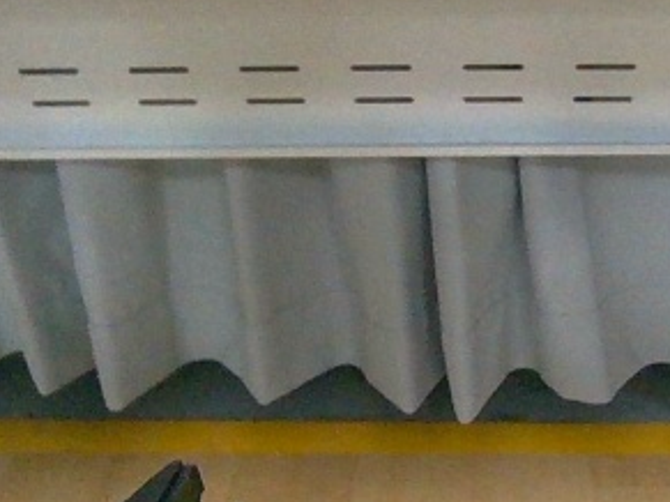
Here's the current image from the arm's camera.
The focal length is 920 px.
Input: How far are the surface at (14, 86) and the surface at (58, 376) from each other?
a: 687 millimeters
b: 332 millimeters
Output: b
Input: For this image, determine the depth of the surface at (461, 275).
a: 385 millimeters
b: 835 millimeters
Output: b
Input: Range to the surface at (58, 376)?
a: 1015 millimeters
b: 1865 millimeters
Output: a
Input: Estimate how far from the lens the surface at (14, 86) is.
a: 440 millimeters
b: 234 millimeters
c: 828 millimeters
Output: c
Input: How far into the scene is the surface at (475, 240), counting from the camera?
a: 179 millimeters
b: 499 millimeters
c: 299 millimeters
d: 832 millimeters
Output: d
